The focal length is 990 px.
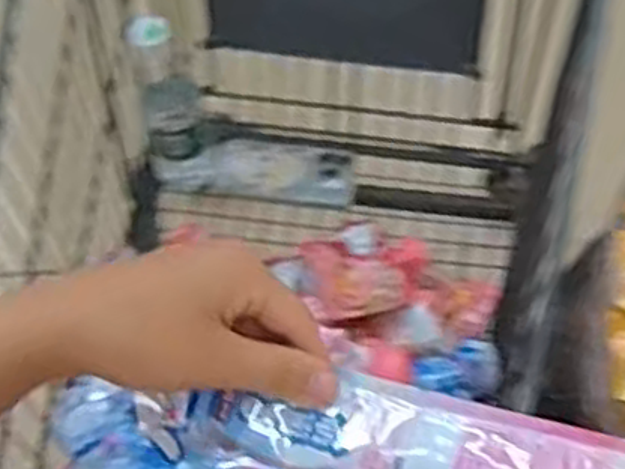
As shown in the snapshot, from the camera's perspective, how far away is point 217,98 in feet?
3.377

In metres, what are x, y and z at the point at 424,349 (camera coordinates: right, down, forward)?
(0.103, 0.106, 0.899)

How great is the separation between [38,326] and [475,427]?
16.4 centimetres

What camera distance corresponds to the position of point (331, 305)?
0.882 metres

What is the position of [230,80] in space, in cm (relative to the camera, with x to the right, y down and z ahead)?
(-8.3, -15.7, 103.3)

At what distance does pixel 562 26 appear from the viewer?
0.926 meters

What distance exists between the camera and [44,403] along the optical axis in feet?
2.712

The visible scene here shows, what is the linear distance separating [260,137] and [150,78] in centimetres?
13.6

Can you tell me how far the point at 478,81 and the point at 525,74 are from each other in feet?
0.149

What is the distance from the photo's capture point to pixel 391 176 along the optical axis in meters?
1.059

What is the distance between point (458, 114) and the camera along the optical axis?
99.8 cm

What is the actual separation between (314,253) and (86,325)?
560 millimetres

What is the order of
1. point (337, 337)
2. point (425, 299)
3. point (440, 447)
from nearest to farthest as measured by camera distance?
point (440, 447) < point (337, 337) < point (425, 299)

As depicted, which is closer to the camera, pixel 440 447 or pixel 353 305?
pixel 440 447

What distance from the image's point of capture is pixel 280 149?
1076mm

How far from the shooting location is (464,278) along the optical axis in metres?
0.957

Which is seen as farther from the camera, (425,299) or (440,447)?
(425,299)

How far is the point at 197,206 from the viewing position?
1060 millimetres

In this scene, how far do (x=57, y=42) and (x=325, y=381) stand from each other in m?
0.533

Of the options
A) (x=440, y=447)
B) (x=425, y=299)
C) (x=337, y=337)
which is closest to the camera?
(x=440, y=447)

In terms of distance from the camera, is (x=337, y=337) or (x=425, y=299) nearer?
(x=337, y=337)

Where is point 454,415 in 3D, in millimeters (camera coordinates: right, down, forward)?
(55, 70, 377)

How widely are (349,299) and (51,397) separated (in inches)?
10.54
